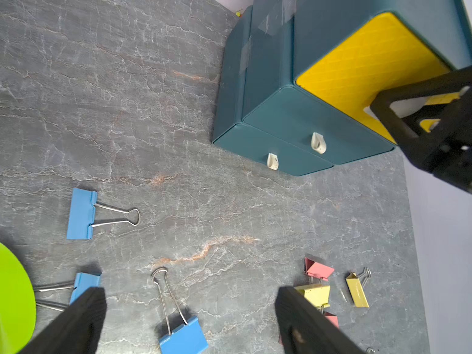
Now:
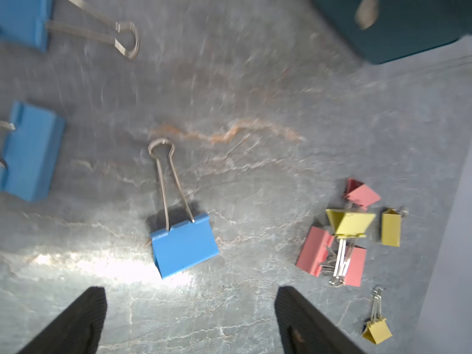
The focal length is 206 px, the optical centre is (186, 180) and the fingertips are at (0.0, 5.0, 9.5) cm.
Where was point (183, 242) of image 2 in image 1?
[181, 342]
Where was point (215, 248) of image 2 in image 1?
[204, 342]
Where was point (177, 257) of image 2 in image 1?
out of view
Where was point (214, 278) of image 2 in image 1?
out of view
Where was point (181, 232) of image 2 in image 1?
[179, 334]
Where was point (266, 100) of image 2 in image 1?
[225, 222]
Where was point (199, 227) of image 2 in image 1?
[191, 328]
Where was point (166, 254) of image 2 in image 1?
out of view
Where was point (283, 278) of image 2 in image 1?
out of view
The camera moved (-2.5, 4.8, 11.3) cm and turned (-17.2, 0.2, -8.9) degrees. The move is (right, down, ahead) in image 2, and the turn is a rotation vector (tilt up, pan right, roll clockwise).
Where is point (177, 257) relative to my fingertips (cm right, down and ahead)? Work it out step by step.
In image 1: out of view, so can't triangulate
Depth ≈ 16.3 cm
Right of the camera ≈ -0.7 cm
Down from the camera ≈ 5.7 cm
Offset = (right, down, depth) − fingertips = (-0.7, 5.7, 16.3) − (0.0, 5.0, 9.5) = (-0.7, 0.7, 6.8) cm
Would the fingertips close on that exact spot? no
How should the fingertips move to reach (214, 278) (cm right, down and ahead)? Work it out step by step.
In image 1: out of view, so can't triangulate
Depth ≈ 20.5 cm
Right of the camera ≈ 2.7 cm
Down from the camera ≈ 9.1 cm
Offset = (right, down, depth) − fingertips = (2.7, 9.1, 20.5) − (0.0, 5.0, 9.5) = (2.7, 4.1, 11.0) cm
Would the fingertips close on that exact spot? no
